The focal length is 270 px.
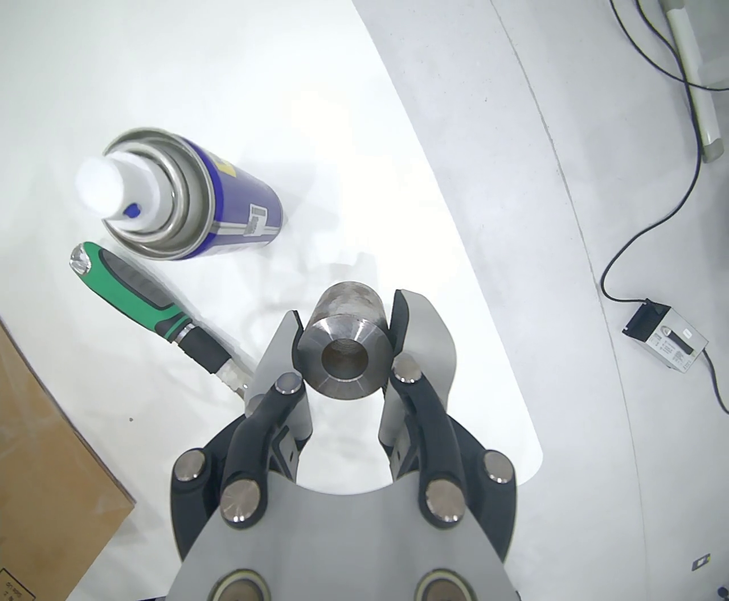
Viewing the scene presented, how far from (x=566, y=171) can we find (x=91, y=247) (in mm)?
941

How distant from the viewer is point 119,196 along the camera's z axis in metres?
0.071

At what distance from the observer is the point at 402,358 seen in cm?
8.9

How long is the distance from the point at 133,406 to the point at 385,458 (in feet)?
0.710

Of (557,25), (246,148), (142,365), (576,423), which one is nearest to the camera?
(246,148)

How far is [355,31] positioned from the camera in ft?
0.491

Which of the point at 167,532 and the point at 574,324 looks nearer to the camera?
the point at 167,532

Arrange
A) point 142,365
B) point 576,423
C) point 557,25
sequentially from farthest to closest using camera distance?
point 576,423, point 557,25, point 142,365

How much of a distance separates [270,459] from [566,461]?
123.4 cm

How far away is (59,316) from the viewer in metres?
0.201

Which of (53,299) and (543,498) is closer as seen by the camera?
(53,299)

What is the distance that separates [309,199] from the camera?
177 mm

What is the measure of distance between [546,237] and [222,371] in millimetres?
847

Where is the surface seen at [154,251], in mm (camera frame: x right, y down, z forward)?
(-71, -17, 94)

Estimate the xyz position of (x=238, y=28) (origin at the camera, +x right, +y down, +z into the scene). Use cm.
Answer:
(-7.0, -16.0, 14.9)

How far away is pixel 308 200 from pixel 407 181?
0.213ft

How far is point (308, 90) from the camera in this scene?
159 millimetres

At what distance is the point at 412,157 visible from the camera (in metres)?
0.170

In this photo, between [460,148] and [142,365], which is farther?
[460,148]

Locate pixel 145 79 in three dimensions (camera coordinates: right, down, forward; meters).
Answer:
(-0.130, -0.136, 0.155)

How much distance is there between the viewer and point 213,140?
0.548 ft

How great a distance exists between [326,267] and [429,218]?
0.076m

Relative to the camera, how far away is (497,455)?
7.0 cm
